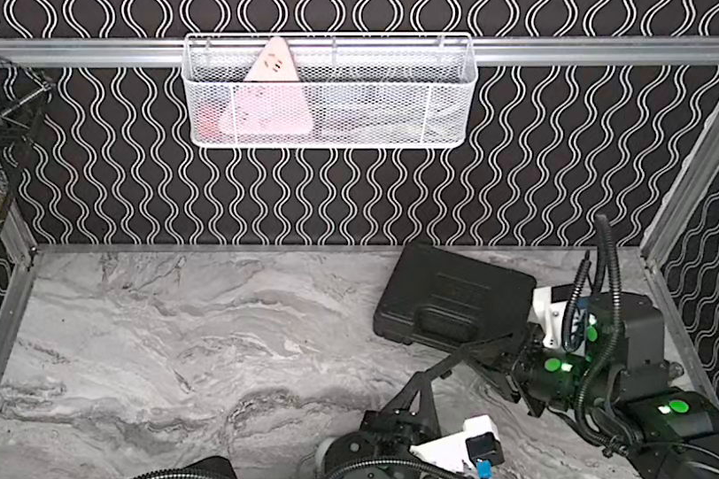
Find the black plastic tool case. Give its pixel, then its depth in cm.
(433, 297), 109.0 cm
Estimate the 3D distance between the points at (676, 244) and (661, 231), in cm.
4.2
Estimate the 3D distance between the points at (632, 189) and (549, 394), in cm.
65.4
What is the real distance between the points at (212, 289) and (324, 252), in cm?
22.2
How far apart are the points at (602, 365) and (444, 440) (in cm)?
17.8
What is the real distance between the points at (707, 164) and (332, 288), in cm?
65.0
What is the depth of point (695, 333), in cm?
114.8
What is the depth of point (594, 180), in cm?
115.6
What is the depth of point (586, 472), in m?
0.95
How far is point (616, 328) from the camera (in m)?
0.59
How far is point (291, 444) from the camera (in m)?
0.98
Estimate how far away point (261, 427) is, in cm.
100.0
